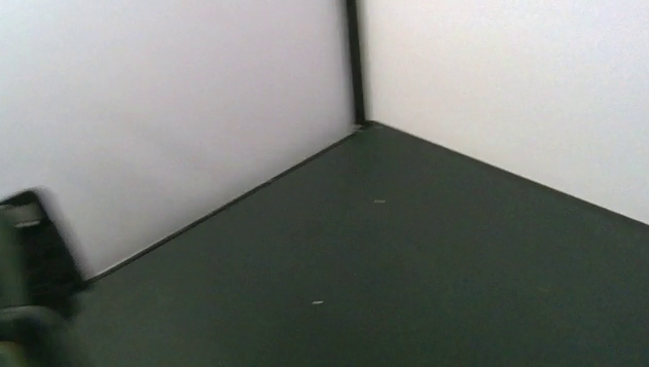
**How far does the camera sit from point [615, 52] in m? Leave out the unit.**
0.579

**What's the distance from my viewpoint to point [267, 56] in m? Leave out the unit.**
0.800

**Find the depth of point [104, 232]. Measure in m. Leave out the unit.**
0.713

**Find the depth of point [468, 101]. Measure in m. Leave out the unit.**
0.774

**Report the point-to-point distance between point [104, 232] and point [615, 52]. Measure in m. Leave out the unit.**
0.775

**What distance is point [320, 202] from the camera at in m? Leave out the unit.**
0.767

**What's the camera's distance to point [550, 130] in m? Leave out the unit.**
0.691

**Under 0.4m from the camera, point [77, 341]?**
No.

